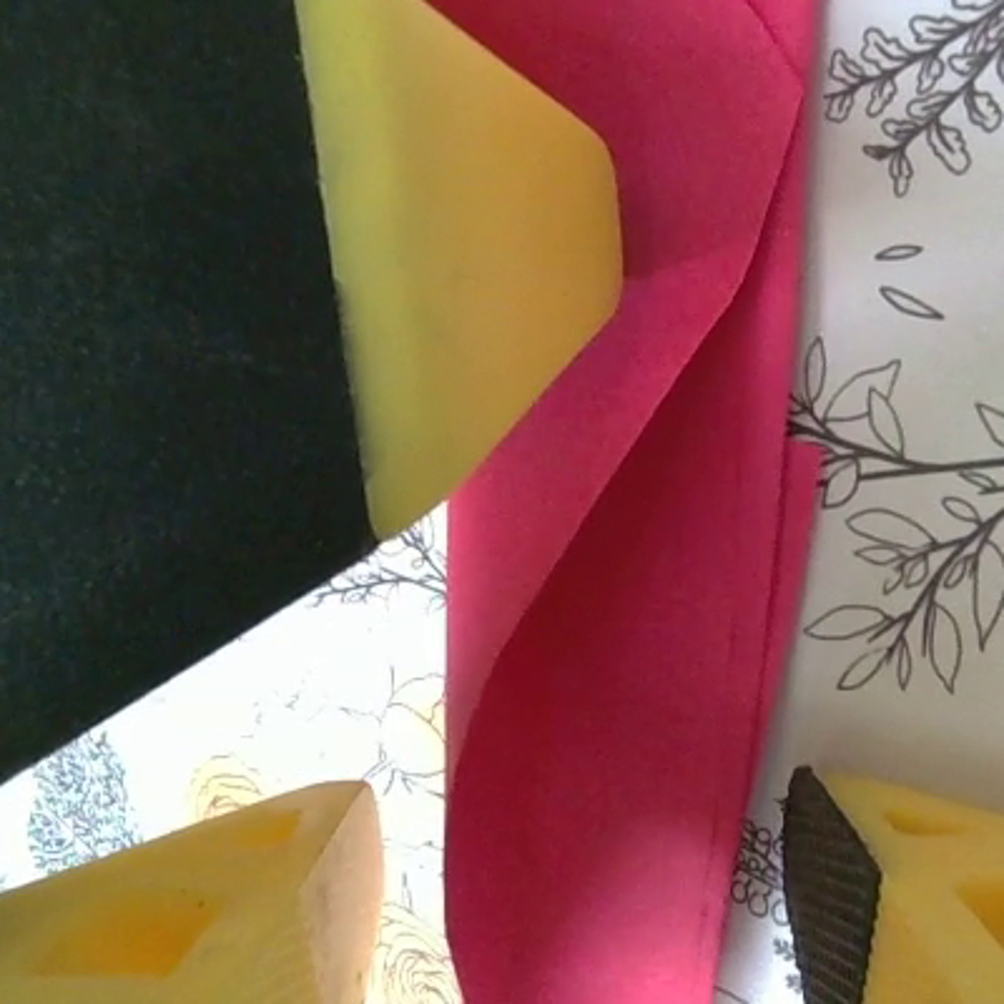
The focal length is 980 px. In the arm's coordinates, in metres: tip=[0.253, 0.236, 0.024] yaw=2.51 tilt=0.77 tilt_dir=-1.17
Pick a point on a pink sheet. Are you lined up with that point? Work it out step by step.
Pink sheet: pixel (631, 533)
Spot straight below the gripper: (650, 786)
Error right in the image ~ 0.000 m
Error up in the image ~ 0.026 m
Image right, in the arm's axes = (cos(yaw), sin(yaw)) = (cos(2.51), sin(2.51)) = (-0.807, 0.590)
Image up, in the arm's axes = (-sin(yaw), cos(yaw)) = (-0.590, -0.807)
Move = error right * image right + error up * image up = 0.000 * (-0.807, 0.590) + 0.026 * (-0.590, -0.807) = (-0.015, -0.021) m
Target = tip + move = (0.253, 0.236) + (-0.015, -0.021) = (0.238, 0.215) m
Length of the move = sqrt((-0.015)**2 + (-0.021)**2) = 0.026 m
Lined up (within 0.02 m)? 0.026 >= 0.02, so no
